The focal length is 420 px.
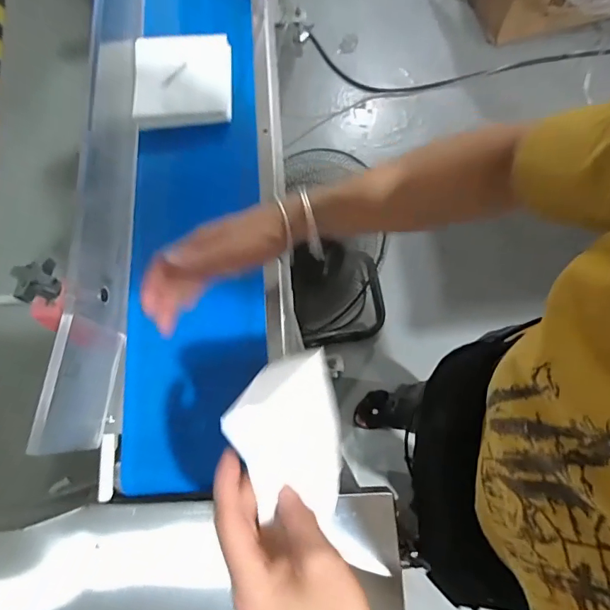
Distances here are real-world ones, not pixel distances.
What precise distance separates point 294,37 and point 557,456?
1781mm

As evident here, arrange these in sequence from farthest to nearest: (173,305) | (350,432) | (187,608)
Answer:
(350,432)
(187,608)
(173,305)

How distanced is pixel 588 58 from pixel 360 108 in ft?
2.79

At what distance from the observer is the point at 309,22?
61.79 inches

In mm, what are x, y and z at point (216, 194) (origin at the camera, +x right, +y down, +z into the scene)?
(-127, -158, 608)

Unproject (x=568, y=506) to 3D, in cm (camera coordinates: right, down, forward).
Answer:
(13.3, 10.2, 21.4)

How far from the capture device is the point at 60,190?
137.1 cm

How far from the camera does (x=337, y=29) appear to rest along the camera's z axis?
5.241 feet

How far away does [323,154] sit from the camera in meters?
0.97

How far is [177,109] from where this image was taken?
1.699 feet

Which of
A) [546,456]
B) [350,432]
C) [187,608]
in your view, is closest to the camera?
[546,456]

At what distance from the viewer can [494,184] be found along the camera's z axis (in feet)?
1.23

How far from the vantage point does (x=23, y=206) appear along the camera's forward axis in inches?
57.00

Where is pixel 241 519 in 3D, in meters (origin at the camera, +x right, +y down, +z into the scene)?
(-0.039, 0.131, 0.259)

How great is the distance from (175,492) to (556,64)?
185.8cm

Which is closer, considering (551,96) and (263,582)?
(263,582)

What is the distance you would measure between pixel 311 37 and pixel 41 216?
116.8cm

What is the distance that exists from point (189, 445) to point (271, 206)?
0.25 metres

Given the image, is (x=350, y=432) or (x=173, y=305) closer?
(x=173, y=305)

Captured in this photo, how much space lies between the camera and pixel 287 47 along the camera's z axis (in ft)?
5.28

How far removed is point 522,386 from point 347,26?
1742mm

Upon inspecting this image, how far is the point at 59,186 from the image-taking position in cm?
137.4

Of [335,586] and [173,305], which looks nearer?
[335,586]
